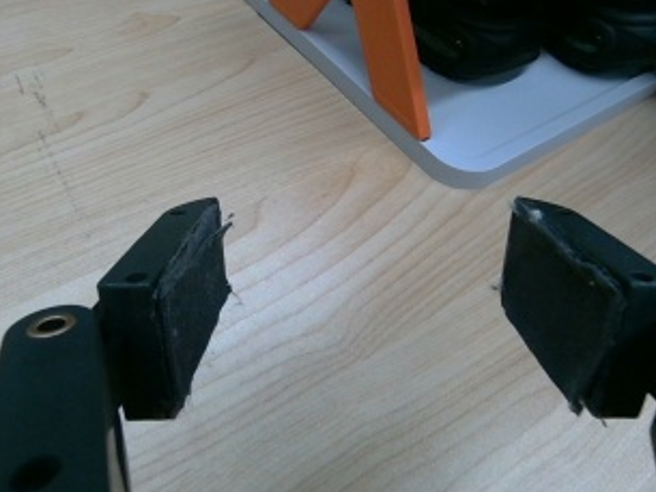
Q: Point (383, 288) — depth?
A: 18.8 centimetres.
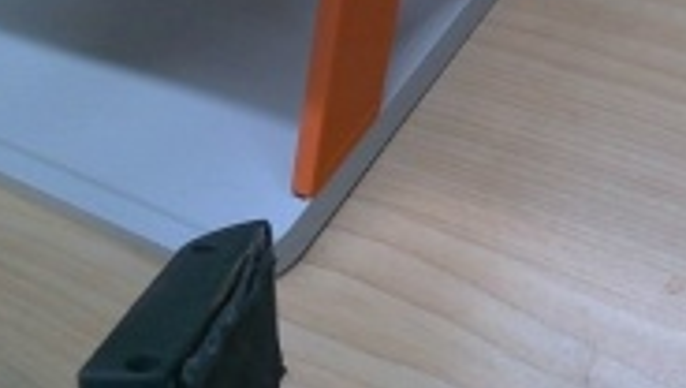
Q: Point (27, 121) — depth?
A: 29.0 centimetres.
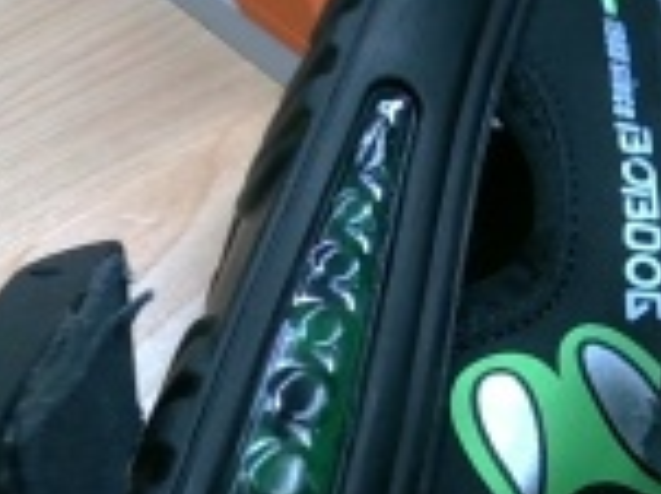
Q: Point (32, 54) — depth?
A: 24.6 centimetres.
